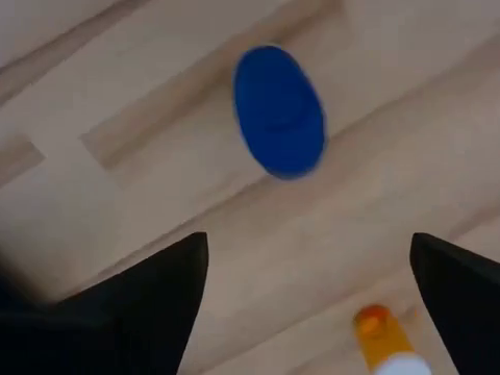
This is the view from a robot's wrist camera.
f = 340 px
Prompt: Suppose someone pokes the orange bottle at column 385, row 342 so it slides left in the picture; does it go toward the centre or away from the centre of the frame?
A. toward the centre
B. away from the centre
Response: A.

Prompt: A curtain drawn across the picture starting from the right side would cover which first, the blue cap at column 279, row 108 or the orange bottle at column 385, row 342?
A. the orange bottle
B. the blue cap
Response: A.

